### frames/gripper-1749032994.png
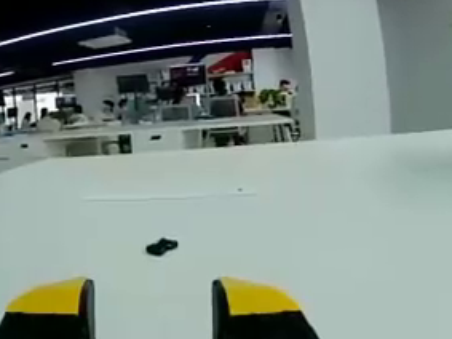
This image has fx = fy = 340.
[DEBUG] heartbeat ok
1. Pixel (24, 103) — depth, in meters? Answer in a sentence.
The camera's distance to pixel (24, 103) comes out to 4.36 m.
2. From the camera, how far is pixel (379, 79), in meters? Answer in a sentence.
Relative to the camera, pixel (379, 79) sits at a depth of 3.08 m.
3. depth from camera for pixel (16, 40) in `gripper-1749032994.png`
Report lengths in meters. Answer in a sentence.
The range from the camera to pixel (16, 40) in `gripper-1749032994.png` is 4.20 m.
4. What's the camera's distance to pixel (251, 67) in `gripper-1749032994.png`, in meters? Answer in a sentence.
Looking through the camera, pixel (251, 67) in `gripper-1749032994.png` is about 4.99 m away.
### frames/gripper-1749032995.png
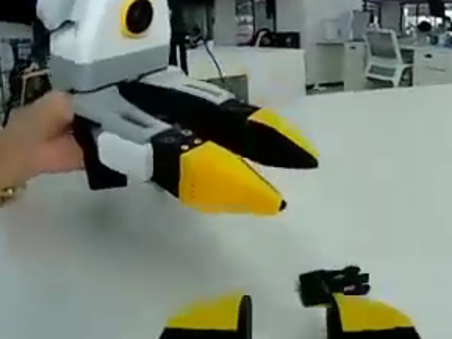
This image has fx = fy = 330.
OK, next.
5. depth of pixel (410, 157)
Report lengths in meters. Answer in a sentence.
Looking through the camera, pixel (410, 157) is about 0.28 m away.
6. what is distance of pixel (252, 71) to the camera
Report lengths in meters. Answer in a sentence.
From the look of it, pixel (252, 71) is 2.00 m from the camera.
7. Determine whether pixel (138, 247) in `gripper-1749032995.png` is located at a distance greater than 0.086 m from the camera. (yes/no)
Yes
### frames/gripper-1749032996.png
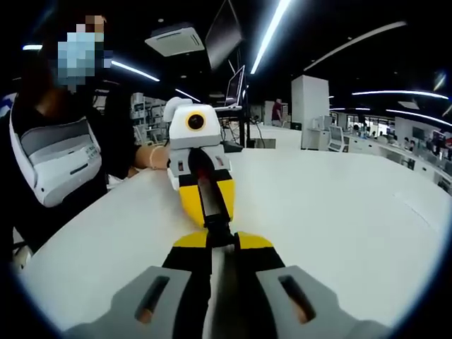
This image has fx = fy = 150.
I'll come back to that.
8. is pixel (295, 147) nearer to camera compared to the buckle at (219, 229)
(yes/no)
No
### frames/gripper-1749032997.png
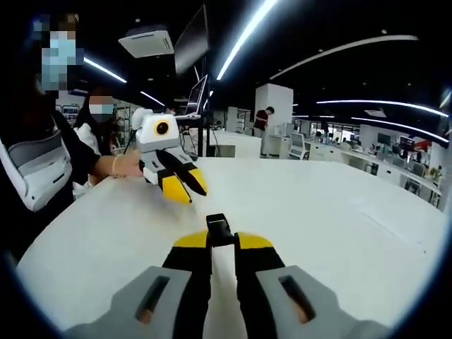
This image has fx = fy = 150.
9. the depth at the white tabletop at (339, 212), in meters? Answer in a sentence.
The distance from the camera to the white tabletop at (339, 212) is 0.22 m.
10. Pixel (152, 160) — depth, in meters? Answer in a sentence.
Measured from the camera, pixel (152, 160) is 0.22 m away.
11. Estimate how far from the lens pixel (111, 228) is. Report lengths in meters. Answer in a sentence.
The estimated depth of pixel (111, 228) from the camera is 0.15 m.
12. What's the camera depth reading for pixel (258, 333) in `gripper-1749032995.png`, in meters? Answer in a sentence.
From the look of it, pixel (258, 333) in `gripper-1749032995.png` is 0.13 m from the camera.
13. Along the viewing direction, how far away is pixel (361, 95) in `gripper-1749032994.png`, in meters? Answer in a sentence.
In camera coordinates, pixel (361, 95) in `gripper-1749032994.png` has a depth of 3.11 m.
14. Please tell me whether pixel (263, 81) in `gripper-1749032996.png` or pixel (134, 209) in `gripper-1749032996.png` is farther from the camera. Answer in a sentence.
Between pixel (263, 81) in `gripper-1749032996.png` and pixel (134, 209) in `gripper-1749032996.png`, the object deeper in the scene is pixel (263, 81) in `gripper-1749032996.png`.
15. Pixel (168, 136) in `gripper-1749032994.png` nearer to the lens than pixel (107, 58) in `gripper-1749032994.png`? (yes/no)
Yes
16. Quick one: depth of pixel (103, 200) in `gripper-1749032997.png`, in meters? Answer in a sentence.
Pixel (103, 200) in `gripper-1749032997.png` lies at roughly 0.21 m from the camera.
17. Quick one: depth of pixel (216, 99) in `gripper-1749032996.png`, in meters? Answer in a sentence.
From the look of it, pixel (216, 99) in `gripper-1749032996.png` is 5.17 m from the camera.
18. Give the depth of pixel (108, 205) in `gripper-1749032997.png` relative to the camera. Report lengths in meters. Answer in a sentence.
The camera is separated from pixel (108, 205) in `gripper-1749032997.png` by 0.20 m.
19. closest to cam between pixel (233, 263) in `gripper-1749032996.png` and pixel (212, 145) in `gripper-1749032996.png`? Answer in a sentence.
Depth-wise, of pixel (233, 263) in `gripper-1749032996.png` and pixel (212, 145) in `gripper-1749032996.png`, the nearer is pixel (233, 263) in `gripper-1749032996.png`.
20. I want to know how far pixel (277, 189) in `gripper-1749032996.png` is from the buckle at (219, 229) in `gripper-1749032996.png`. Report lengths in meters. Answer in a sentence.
The distance from pixel (277, 189) in `gripper-1749032996.png` to the buckle at (219, 229) in `gripper-1749032996.png` is 0.15 m.
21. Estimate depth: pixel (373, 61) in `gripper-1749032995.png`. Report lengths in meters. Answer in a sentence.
The depth of pixel (373, 61) in `gripper-1749032995.png` is 3.05 m.
